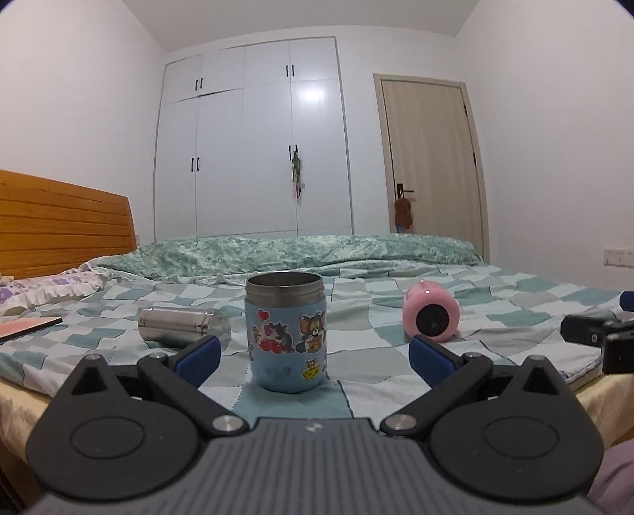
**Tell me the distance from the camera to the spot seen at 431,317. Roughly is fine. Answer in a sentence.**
The spot seen at 431,317 appears at a camera distance of 0.4 m.

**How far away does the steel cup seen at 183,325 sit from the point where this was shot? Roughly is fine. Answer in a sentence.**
The distance between the lens and the steel cup seen at 183,325 is 0.4 m.

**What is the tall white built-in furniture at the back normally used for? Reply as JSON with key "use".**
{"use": "storing clothes and belongings"}

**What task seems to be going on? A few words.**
Gripping a cup on a bed

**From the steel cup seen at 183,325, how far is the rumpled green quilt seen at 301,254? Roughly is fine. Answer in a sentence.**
From the steel cup seen at 183,325 to the rumpled green quilt seen at 301,254 it is 0.8 m.

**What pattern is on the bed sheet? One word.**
Checkered

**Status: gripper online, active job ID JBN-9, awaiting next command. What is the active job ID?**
The active job ID is JBN-9.

